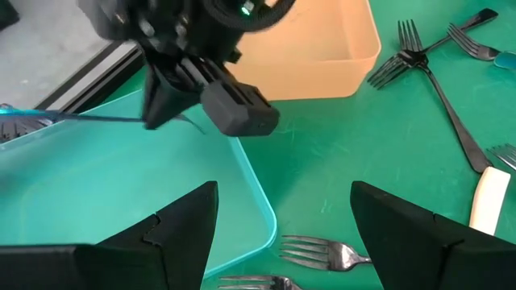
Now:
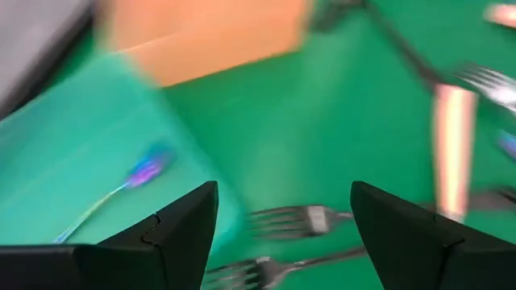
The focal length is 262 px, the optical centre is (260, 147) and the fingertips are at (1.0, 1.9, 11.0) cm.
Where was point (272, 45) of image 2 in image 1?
[337, 89]
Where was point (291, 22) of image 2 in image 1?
[363, 75]
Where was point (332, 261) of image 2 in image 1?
out of view
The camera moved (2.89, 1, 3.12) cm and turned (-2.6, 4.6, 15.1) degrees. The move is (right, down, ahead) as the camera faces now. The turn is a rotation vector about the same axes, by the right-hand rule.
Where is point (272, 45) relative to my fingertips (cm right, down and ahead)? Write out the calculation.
Same point in image 1: (337, 89)
Lens distortion: small
Corrected for the turn = (337, 89) rotated by (2.6, -4.6, -15.1) degrees = (297, 62)
Disparity in x = 297 - 272 = 25 px
Pixels from centre = 297 - 260 = 37 px
Depth = (focal length · move right - pixels from centre · move ahead) / disparity = (262 · 2.89 - 37 · 3.12) / 25 = (757.18 - 115.44) / 25 = 641.74 / 25 = 25.7 cm
Right of the camera = (x - centre x) · depth / focal length = (272 - 260) · 25.7 / 262 = 1.2 cm
Down from the camera = (y - centre y) · depth / focal length = (45 - 147) · 25.7 / 262 = -10.0 cm
Offset = (right, down, depth) - fingertips = (1.2, -10.0, 25.7) - (1.0, 1.9, 11.0) = (0.2, -11.9, 14.7) cm
Is that point where the fingertips would close? no
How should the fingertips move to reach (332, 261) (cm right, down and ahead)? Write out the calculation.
Same point in image 1: out of view, so can't triangulate
Depth by eye ≈ 19.8 cm
Right of the camera = (x - centre x) · depth / focal length = (332 - 260) · 19.8 / 262 = 5.4 cm
Down from the camera = (y - centre y) · depth / focal length = (261 - 147) · 19.8 / 262 = 8.6 cm
Offset = (right, down, depth) - fingertips = (5.4, 8.6, 19.8) - (1.0, 1.9, 11.0) = (4.4, 6.7, 8.8) cm
Is that point where the fingertips would close? no
